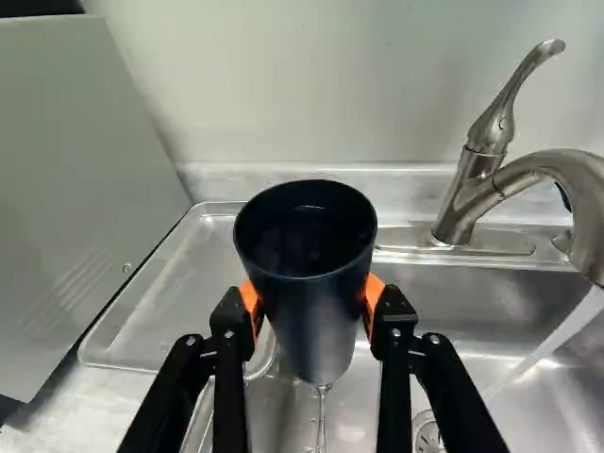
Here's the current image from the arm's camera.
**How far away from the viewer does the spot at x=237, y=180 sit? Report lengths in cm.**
45.0cm

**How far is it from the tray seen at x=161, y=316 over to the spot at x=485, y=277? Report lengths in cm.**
49.0cm

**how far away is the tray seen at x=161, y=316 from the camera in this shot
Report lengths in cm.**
31.2cm

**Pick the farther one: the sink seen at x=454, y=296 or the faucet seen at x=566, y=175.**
The sink

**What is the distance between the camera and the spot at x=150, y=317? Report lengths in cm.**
31.1cm

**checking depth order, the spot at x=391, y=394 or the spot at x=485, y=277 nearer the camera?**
The spot at x=391, y=394

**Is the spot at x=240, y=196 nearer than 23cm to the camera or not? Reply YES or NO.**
NO

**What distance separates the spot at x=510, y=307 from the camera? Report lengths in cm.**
38.0cm

